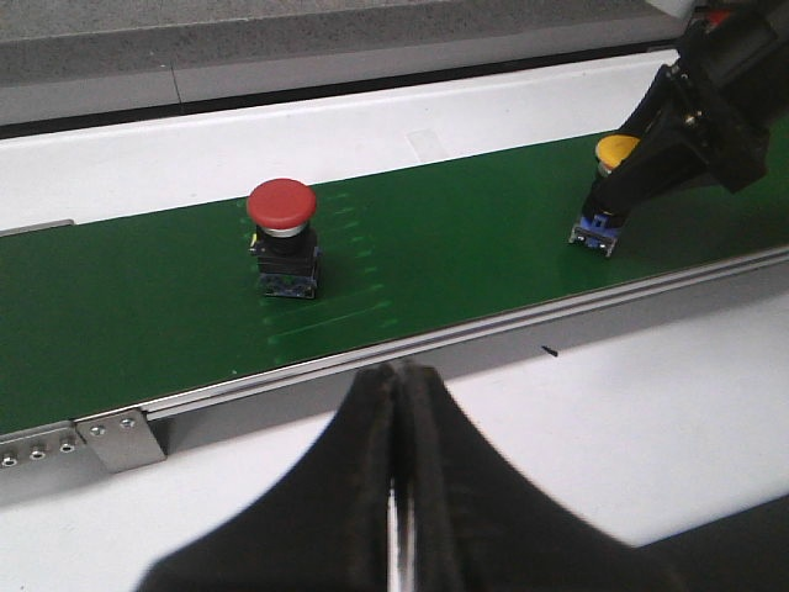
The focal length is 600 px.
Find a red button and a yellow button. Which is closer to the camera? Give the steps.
Red button: at (280, 204), depth ≈ 32.9 cm
Yellow button: at (614, 148), depth ≈ 37.4 cm
Compare the depths: 32.9 < 37.4
Closer: red button
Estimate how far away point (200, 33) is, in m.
0.539
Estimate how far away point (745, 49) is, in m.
0.305
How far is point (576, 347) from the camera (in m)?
0.454
